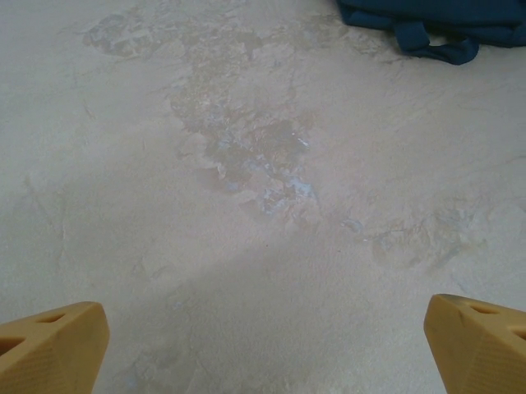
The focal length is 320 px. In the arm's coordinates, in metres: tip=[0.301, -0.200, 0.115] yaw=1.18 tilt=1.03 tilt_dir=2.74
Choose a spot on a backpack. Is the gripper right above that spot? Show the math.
Backpack: pixel (494, 22)
Where the gripper would land: (261, 357)
Offset right in the image ≈ 0.222 m
Offset up in the image ≈ 0.290 m
Image right, in the arm's axes = (cos(yaw), sin(yaw)) = (cos(1.18), sin(1.18)) = (0.381, 0.925)
Image up, in the arm's axes = (-sin(yaw), cos(yaw)) = (-0.925, 0.381)
Move = offset right × image right + offset up × image up = 0.222 × (0.381, 0.925) + 0.290 × (-0.925, 0.381) = (-0.184, 0.316) m
Target = tip + move = (0.301, -0.200) + (-0.184, 0.316) = (0.117, 0.116) m
Distance to move = √((-0.184)² + 0.316²) = 0.366 m
Lined up (within 0.02 m)? 0.366 ≥ 0.02, so no
